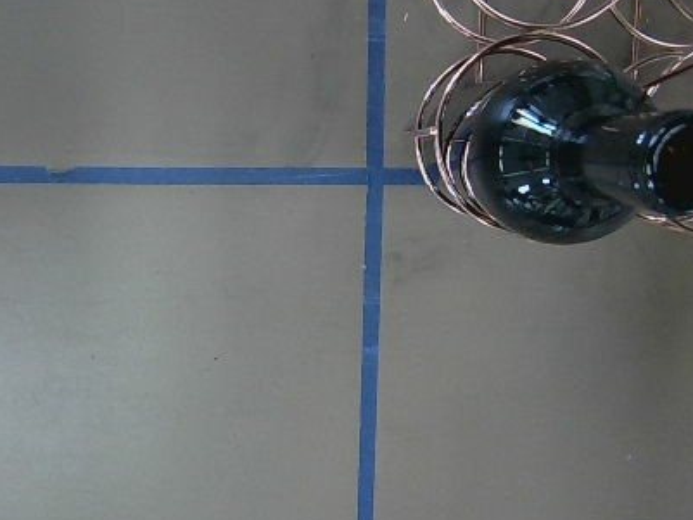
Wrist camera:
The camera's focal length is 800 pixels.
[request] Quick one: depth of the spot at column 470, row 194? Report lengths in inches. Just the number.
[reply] 13.3
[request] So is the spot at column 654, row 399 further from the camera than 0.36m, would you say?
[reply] yes
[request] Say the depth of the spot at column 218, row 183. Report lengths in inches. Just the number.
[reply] 18.0
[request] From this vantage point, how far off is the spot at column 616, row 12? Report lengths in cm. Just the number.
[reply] 42.4
